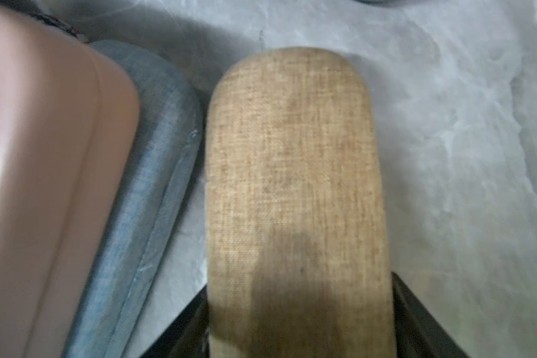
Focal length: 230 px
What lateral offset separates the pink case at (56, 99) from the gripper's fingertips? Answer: Left 5.4cm.
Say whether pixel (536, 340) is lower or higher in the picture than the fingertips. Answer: Lower.
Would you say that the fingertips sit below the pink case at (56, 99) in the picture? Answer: Yes.
